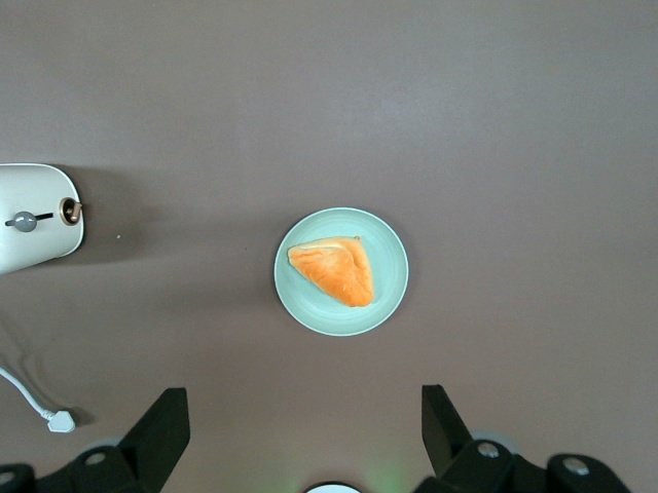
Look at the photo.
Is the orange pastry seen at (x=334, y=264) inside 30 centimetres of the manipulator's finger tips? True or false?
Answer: False.
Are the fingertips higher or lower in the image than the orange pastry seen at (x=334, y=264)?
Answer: Lower.
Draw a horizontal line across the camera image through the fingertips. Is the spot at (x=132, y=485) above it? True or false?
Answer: False.
